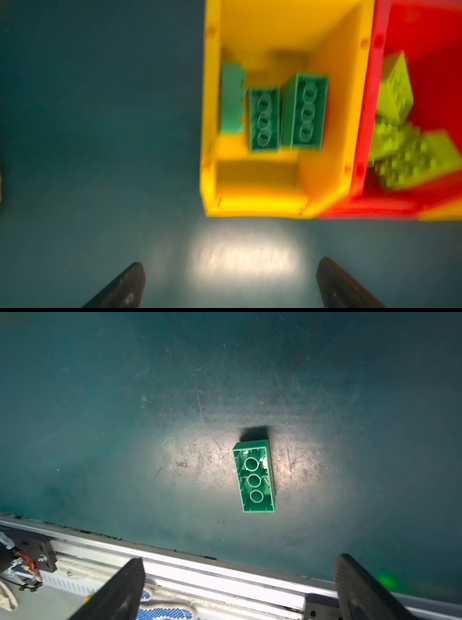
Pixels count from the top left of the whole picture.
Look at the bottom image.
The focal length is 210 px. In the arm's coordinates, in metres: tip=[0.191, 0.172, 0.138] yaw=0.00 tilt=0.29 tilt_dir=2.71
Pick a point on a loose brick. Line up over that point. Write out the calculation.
Loose brick: pixel (254, 480)
Where the gripper would land: (259, 466)
Error right in the image ≈ -0.004 m
Error up in the image ≈ -0.015 m
Image right, in the arm's axes = (cos(yaw), sin(yaw)) = (cos(0.00), sin(0.00)) = (1.000, 0.000)
Image up, in the arm's axes = (-sin(yaw), cos(yaw)) = (0.000, 1.000)
Move = error right × image right + error up × image up = -0.004 × (1.000, 0.000) + (-0.015) × (0.000, 1.000) = (-0.004, -0.015) m
New position = tip + move = (0.191, 0.172) + (-0.004, -0.015) = (0.187, 0.157) m
Length of the move = √((-0.004)² + (-0.015)²) = 0.016 m
Lined up before moving (within 0.02 m)? 0.016 < 0.02, so yes
